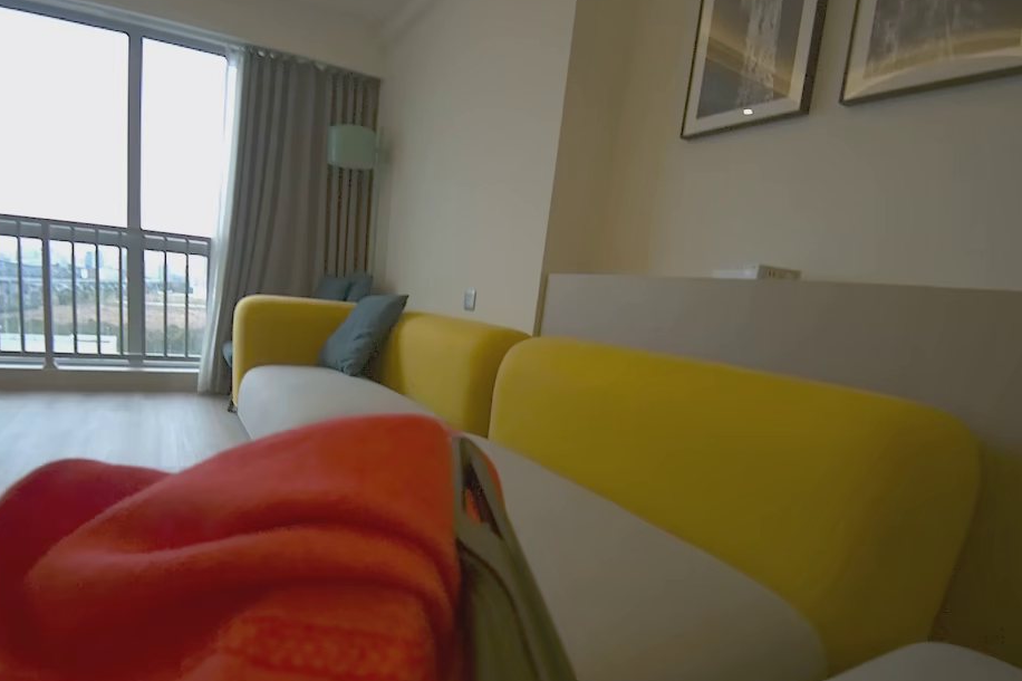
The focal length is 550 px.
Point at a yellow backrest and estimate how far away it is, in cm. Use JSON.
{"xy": [808, 477], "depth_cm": 89.4}
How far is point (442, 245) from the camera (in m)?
2.678
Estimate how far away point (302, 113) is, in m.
3.340
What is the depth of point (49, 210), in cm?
313.1
